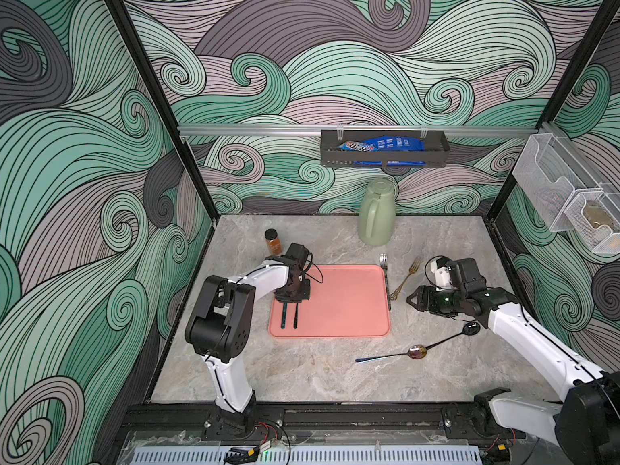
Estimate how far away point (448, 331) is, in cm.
91.4
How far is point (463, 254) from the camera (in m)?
1.113
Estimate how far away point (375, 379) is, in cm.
82.4
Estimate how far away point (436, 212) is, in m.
1.278
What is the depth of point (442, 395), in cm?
79.8
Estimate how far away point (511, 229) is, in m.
1.161
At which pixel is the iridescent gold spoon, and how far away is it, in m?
(417, 351), 0.849 m
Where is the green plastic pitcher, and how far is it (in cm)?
(376, 224), 102.8 cm
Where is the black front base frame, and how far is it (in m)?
(270, 417), 0.752 m
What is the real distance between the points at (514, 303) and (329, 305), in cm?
55.0
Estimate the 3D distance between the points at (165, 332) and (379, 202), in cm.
80.8
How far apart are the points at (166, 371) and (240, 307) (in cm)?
54.0
